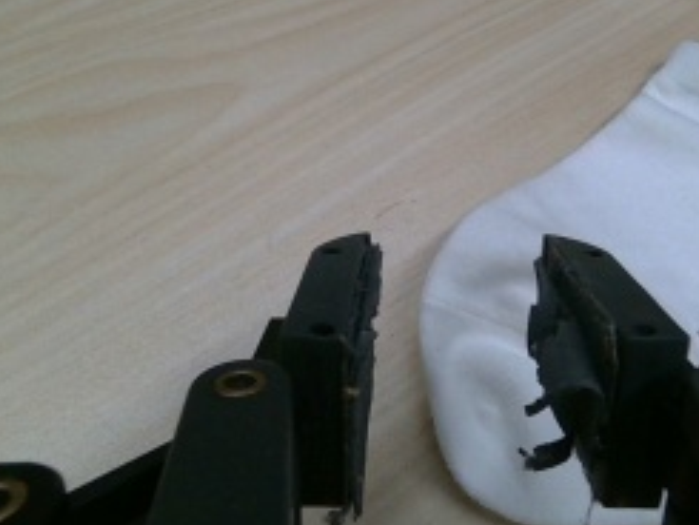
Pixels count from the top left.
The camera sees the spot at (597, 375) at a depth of 0.075 metres.
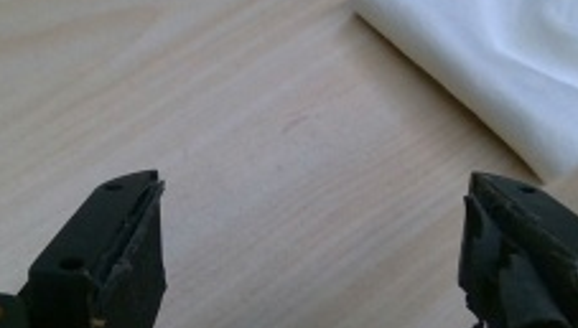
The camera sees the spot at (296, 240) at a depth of 0.138 metres.
